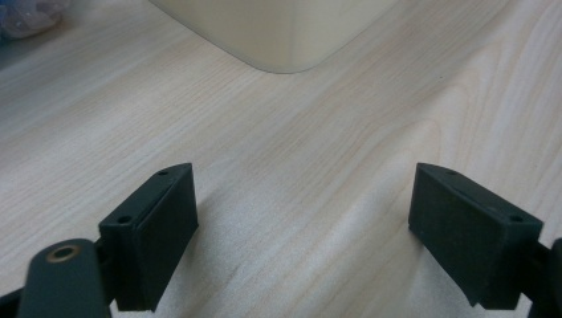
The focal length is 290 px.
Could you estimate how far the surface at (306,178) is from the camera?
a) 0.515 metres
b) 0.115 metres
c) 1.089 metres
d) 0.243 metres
b)
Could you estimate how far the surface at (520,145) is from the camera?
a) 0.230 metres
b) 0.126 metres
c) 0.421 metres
b)
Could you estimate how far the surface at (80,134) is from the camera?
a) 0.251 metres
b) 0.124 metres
b)
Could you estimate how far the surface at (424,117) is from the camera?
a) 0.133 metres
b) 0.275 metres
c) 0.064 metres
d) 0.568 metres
a)
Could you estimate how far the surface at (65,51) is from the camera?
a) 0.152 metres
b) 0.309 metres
a)
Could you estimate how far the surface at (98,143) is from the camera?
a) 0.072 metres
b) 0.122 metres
b)
